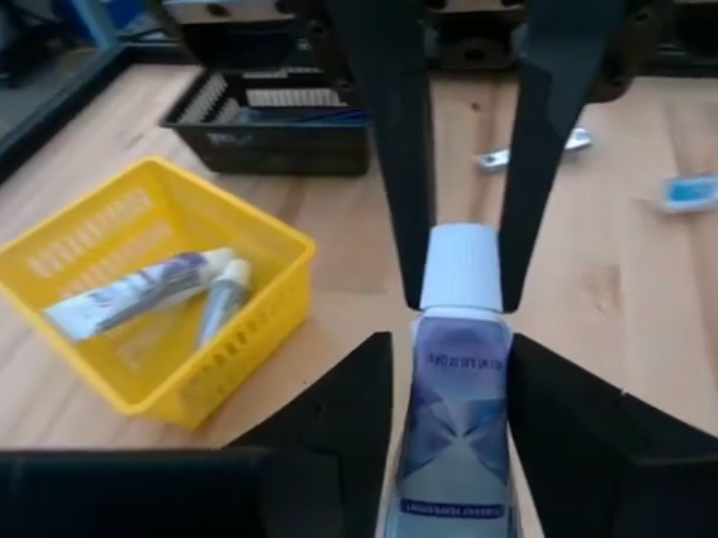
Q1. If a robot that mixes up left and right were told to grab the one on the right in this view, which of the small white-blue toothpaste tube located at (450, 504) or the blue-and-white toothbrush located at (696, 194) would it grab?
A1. the small white-blue toothpaste tube

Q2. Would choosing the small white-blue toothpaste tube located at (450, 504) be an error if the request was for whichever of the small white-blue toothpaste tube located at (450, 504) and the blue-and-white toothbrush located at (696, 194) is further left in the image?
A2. no

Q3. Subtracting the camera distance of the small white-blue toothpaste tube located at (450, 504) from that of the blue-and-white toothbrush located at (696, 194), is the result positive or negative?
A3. positive

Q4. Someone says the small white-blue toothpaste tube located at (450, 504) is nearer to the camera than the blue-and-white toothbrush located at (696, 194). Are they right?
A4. yes

